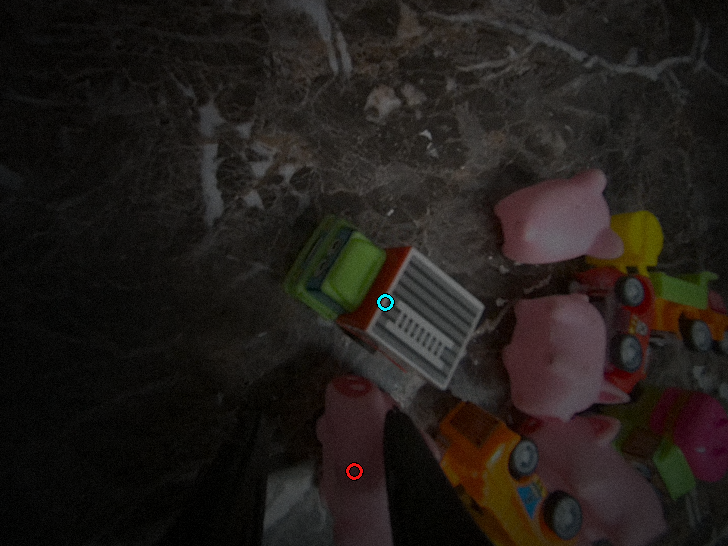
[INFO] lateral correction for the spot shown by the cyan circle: right
